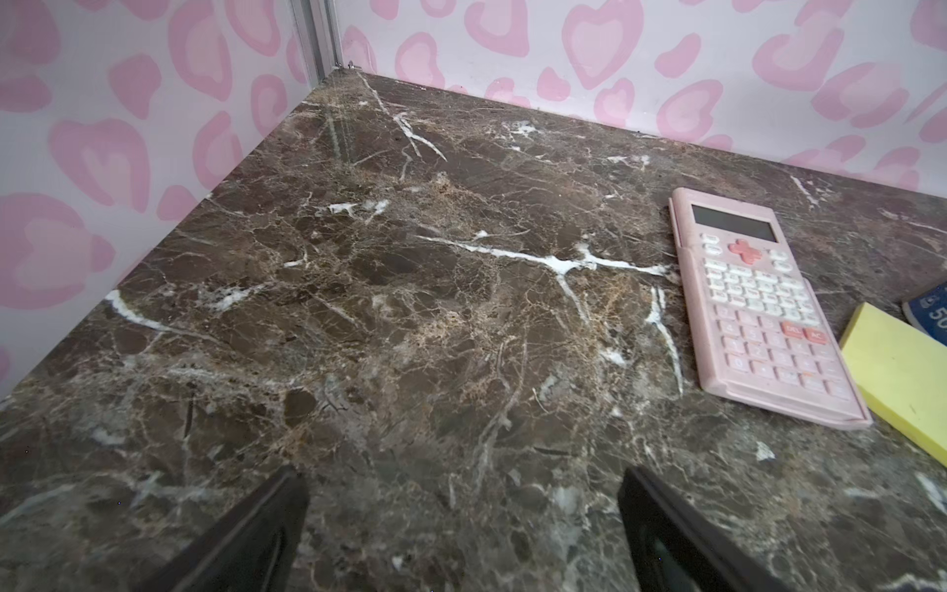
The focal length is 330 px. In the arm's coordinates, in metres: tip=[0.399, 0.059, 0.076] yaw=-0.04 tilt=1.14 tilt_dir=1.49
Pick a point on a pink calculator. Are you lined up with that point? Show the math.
Pink calculator: pixel (771, 362)
Spot straight below the gripper: (451, 515)
Error right in the image ≈ 0.176 m
Error up in the image ≈ 0.067 m
Image right, in the arm's axes = (cos(yaw), sin(yaw)) = (cos(-0.04), sin(-0.04)) = (0.999, -0.040)
Image up, in the arm's axes = (-sin(yaw), cos(yaw)) = (0.040, 0.999)
Move = error right * image right + error up * image up = 0.176 * (0.999, -0.040) + 0.067 * (0.040, 0.999) = (0.179, 0.060) m
Goal = tip + move = (0.399, 0.059) + (0.179, 0.060) = (0.578, 0.119) m
Distance to move = sqrt(0.179^2 + 0.060^2) = 0.189 m
Lined up (within 0.02 m)? 0.189 >= 0.02, so no
